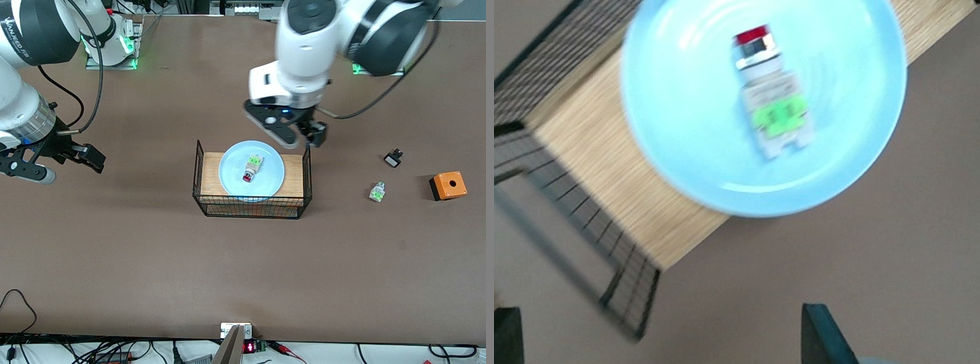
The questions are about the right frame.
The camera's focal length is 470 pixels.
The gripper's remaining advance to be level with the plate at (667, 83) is 170 mm.
